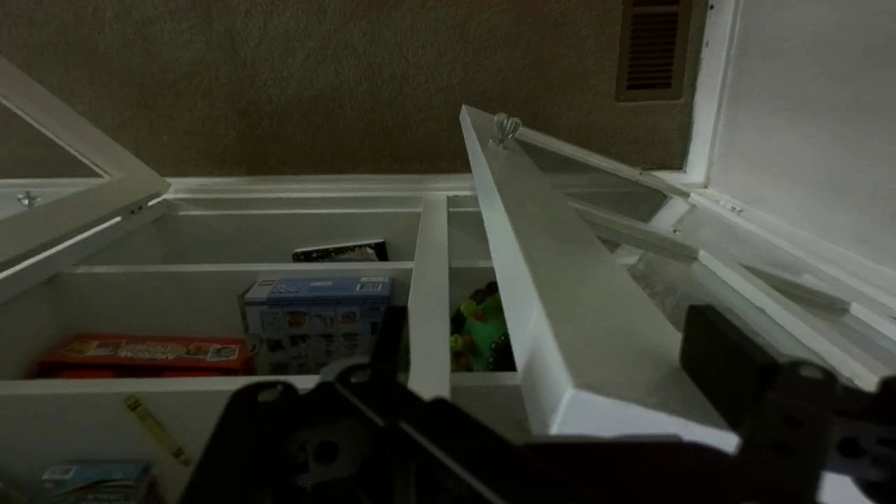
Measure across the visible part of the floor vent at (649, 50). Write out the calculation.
Actual span: about 13.5 cm
Edge pixels: (619, 48), (686, 53)
Span in pixels = sqrt((686 - 619)^2 + (53 - 48)^2) = 67 px
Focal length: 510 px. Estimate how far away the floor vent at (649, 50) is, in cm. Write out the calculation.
Distance from the camera = focal length * actual span / span in pixels = 510 * 13.5 / 67 = 102.8 cm
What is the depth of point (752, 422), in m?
0.093
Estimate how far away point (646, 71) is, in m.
1.026
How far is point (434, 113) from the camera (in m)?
1.045
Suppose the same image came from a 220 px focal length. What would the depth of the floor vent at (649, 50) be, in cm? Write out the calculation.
Distance from the camera = focal length * actual span / span in pixels = 220 * 13.5 / 67 = 44.3 cm
